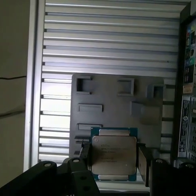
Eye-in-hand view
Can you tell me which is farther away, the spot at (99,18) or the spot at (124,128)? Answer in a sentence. The spot at (99,18) is further away.
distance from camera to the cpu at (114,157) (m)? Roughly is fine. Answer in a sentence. I'd say 0.15 m.
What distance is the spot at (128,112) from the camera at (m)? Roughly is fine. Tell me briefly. Depth: 0.38 m.
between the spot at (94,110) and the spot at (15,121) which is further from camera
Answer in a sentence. The spot at (15,121) sits farther back.
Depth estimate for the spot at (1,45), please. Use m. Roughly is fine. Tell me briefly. Close to 1.23 m.
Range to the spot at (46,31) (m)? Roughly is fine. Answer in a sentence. It's 0.39 m away.
